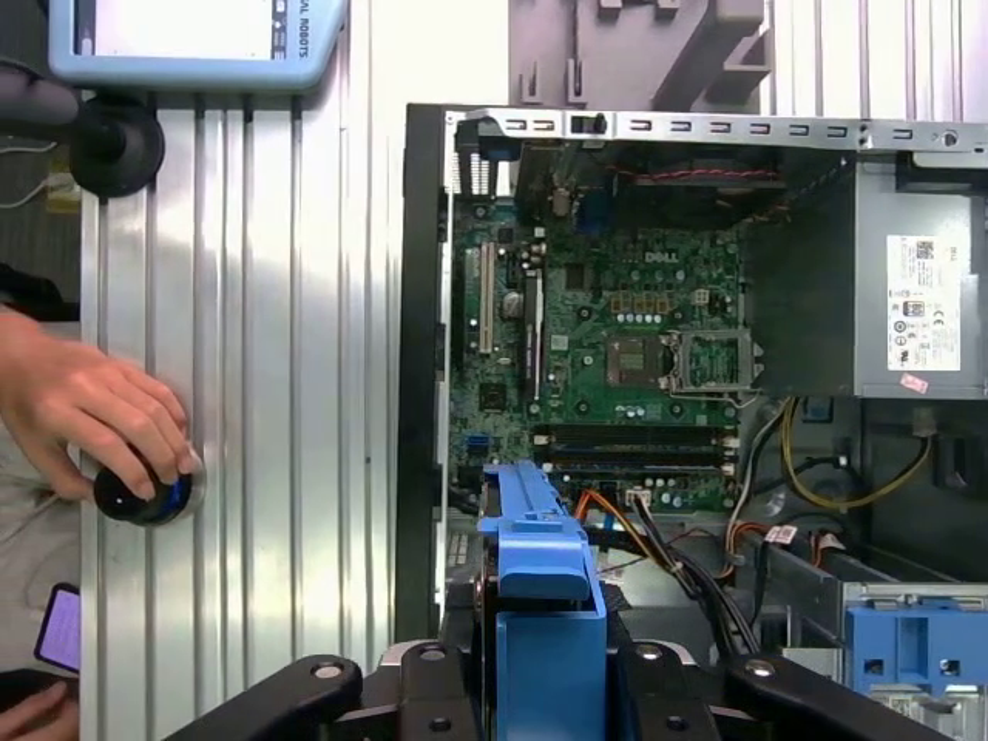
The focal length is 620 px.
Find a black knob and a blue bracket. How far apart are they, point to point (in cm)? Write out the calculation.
Black knob: at (118, 502), depth ≈ 44.2 cm
Blue bracket: at (928, 644), depth ≈ 33.1 cm
Offset across the image ≈ 51.3 cm
Depth offset = 44.2 - 33.1 = 11.1 cm
Straight-line distance = √(offset across the image² + depth offset²) = √(51.3² + 11.1²) = 52.5 cm
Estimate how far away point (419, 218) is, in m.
0.328
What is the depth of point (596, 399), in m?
0.483
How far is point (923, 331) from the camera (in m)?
0.347
